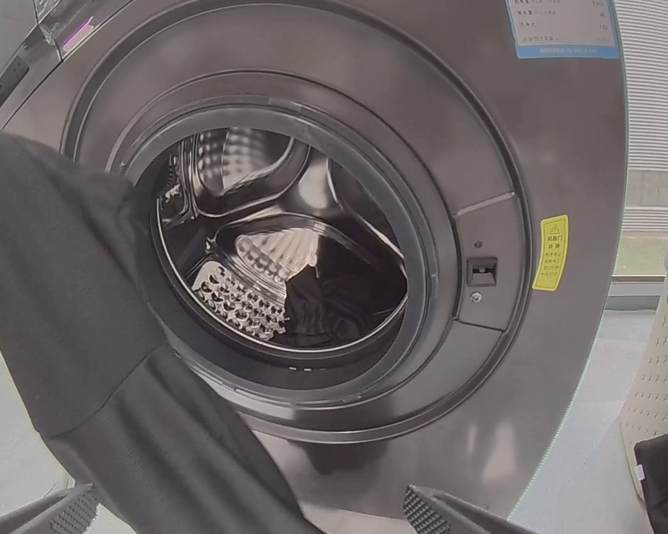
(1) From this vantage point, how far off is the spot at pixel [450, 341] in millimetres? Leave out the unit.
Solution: 276
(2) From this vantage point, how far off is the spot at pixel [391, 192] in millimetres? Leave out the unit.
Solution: 226
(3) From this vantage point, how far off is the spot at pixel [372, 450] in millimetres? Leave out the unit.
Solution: 366
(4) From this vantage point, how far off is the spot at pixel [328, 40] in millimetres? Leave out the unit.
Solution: 185
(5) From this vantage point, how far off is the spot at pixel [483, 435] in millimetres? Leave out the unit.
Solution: 314
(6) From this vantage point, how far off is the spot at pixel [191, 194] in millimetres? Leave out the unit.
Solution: 596
